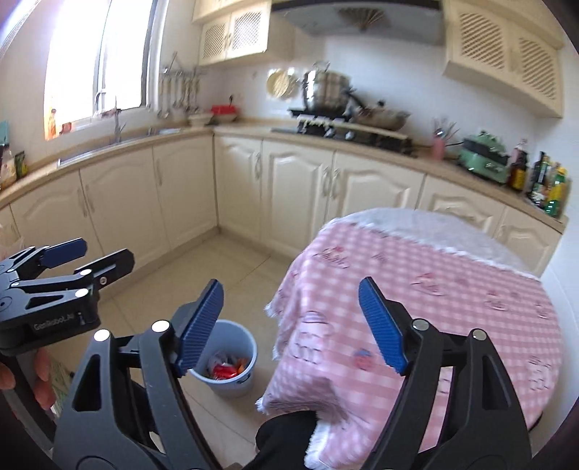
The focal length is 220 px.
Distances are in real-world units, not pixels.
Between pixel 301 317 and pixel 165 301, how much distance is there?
1092mm

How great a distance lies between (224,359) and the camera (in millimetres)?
710

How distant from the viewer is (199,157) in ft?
4.17

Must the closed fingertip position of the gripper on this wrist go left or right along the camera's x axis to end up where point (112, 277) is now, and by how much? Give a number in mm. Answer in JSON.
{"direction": "left", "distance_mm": 117}

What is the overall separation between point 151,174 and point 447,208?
1.43 metres

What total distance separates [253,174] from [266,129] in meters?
0.27

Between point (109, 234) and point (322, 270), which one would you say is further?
point (109, 234)

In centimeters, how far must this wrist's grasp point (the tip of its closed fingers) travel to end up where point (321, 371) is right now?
13.1

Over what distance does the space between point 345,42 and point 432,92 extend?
2.220 feet

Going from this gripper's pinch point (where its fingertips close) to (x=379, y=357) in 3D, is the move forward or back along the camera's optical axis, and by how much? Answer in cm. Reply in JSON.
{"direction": "forward", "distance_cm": 6.0}

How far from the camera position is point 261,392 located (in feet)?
2.22

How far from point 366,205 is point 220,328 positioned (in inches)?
30.87

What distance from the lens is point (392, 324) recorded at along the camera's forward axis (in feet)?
0.25

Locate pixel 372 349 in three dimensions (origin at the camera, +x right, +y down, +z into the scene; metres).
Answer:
(0.086, 0.135, 0.199)

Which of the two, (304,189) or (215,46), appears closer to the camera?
(304,189)

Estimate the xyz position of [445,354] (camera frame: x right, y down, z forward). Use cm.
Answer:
(5.9, 5.0, 5.8)

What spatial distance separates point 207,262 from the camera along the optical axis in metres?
1.36

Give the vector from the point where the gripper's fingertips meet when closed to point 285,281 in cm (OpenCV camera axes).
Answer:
(-1.4, 9.1, 34.4)

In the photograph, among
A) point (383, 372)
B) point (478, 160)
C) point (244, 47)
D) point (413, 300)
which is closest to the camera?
point (383, 372)

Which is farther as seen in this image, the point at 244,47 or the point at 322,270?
the point at 244,47

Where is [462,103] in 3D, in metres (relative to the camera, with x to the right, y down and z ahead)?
(1.040, -0.723, 0.912)

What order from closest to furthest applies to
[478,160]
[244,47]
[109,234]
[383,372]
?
[383,372] < [478,160] < [109,234] < [244,47]

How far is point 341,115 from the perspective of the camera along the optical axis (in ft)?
3.79

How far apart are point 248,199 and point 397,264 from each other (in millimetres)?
1124

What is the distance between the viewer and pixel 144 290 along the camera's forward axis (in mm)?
1063

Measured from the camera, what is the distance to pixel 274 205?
49.36 inches

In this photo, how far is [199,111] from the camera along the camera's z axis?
167.4 centimetres
